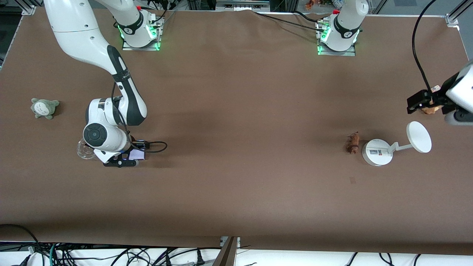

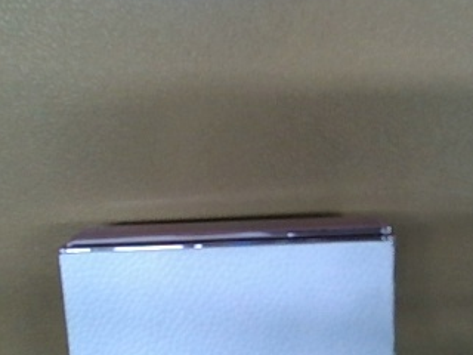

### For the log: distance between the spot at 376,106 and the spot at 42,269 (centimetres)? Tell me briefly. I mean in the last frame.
roughly 9.4 centimetres

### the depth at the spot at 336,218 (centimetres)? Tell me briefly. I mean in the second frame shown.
Maybe 14.0 centimetres.

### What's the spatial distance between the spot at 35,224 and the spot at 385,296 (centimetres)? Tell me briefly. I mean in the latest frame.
About 8.7 centimetres, straight-line.

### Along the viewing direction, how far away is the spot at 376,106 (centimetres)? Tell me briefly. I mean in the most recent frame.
The depth is 13.9 centimetres.

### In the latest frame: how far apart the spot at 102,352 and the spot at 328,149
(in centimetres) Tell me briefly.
I'd say 7.2 centimetres.

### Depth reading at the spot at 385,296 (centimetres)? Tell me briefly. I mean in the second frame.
Roughly 12.4 centimetres from the viewpoint.

